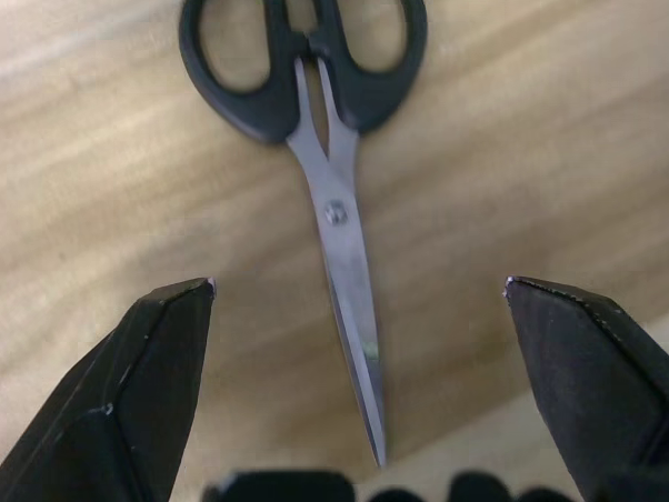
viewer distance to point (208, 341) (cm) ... 10.8
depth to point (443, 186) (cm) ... 11.6
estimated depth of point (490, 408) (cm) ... 10.7
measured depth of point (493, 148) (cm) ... 11.8
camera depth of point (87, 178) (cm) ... 11.2
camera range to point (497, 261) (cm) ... 11.4
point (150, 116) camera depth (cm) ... 11.4
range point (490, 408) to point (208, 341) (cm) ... 7.1
